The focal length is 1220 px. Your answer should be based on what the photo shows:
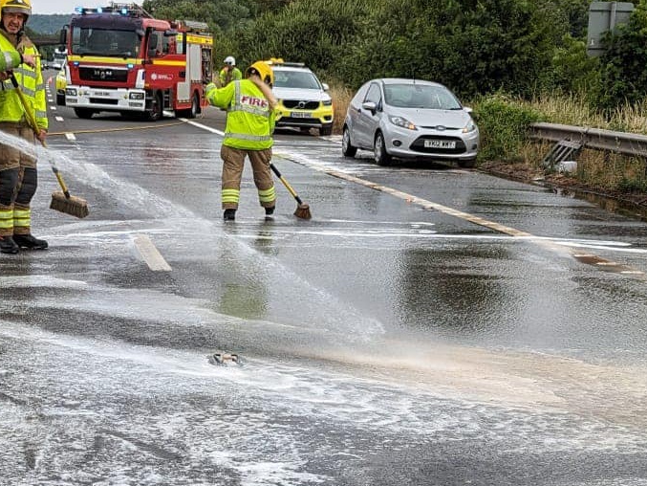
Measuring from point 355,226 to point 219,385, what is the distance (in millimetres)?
6758

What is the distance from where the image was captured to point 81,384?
565 cm

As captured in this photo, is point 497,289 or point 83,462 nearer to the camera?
point 83,462

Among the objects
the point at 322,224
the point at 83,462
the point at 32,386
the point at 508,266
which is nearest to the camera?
the point at 83,462

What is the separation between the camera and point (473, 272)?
9.55 metres

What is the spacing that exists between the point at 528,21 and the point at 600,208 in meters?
18.6

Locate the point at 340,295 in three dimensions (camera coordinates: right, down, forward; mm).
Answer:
(116, 354, 8330)

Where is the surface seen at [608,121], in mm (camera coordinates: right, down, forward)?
(5152, -2210, 22266)

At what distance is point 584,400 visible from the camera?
5712 millimetres

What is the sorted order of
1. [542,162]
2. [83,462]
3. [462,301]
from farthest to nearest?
[542,162] → [462,301] → [83,462]

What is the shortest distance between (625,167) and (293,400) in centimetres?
1295

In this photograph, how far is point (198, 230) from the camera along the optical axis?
1153 centimetres

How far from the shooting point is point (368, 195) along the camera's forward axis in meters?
15.6

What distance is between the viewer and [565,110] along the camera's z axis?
23507mm

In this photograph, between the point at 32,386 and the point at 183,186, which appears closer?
the point at 32,386

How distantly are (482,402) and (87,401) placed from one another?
1.78 metres

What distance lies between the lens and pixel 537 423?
5.28 m

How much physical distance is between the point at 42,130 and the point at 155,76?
23.7m

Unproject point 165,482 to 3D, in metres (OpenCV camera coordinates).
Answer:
(-0.56, 0.85, 4.35)

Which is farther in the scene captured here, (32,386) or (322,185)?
(322,185)

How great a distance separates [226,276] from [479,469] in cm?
458

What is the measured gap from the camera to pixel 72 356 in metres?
6.19

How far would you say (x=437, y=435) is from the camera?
197 inches
